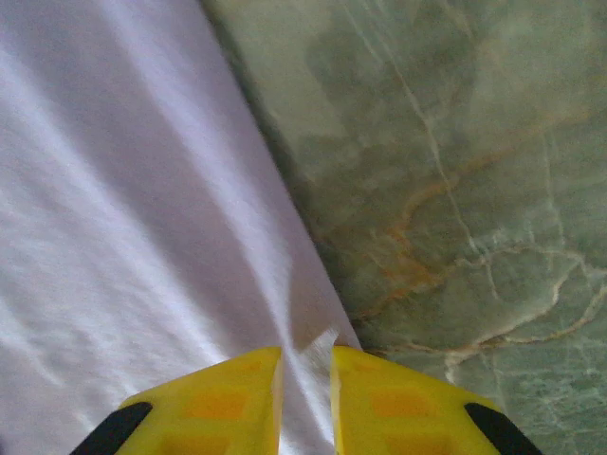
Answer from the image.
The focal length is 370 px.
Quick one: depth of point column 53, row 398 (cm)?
14.1 centimeters
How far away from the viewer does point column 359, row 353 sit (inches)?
3.3 inches
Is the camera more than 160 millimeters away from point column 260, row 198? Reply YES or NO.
NO
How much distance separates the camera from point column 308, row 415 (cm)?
11.3 centimeters
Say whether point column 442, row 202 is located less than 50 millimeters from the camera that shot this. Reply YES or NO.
NO
